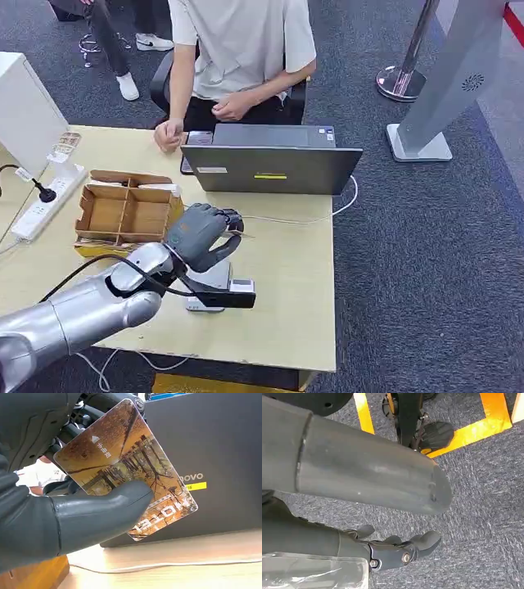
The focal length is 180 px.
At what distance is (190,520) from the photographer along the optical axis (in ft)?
1.184

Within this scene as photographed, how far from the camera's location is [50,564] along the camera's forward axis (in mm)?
330

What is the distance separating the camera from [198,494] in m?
0.332

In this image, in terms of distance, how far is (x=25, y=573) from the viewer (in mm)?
281

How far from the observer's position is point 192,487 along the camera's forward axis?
325 mm

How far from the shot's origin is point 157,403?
270 millimetres
